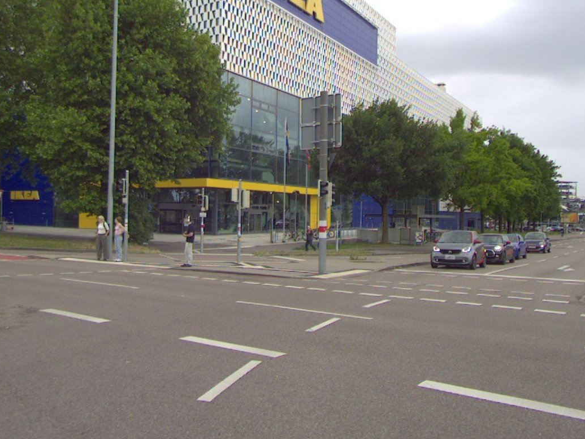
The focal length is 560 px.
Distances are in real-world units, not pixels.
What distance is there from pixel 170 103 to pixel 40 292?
69.2 ft

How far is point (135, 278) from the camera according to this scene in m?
13.7

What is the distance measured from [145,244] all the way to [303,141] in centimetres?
1462

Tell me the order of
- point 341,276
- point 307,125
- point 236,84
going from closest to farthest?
point 341,276
point 307,125
point 236,84

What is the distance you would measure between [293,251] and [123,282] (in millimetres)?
19754

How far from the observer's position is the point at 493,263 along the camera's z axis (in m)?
25.0

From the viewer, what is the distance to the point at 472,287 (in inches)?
576

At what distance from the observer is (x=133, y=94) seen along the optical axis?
2963cm

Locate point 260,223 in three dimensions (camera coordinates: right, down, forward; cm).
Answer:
(-361, 41, 6038)

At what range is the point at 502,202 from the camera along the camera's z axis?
237 feet

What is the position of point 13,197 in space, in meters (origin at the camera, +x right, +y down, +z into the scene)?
(-35.36, -2.66, 66.71)

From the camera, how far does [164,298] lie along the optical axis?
10.5 m

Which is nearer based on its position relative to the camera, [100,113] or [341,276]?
[341,276]

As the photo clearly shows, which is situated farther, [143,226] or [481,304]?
[143,226]

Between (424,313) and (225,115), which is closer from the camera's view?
(424,313)

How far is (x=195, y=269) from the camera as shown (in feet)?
57.3

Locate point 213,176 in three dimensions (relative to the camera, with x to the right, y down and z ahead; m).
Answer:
(-7.34, -3.79, 50.87)

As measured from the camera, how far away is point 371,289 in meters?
13.7

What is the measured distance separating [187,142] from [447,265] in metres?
18.0

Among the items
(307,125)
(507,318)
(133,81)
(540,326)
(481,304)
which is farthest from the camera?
(133,81)

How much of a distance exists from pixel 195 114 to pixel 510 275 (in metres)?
22.7

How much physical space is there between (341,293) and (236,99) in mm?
26506

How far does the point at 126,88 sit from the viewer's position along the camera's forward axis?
97.6ft
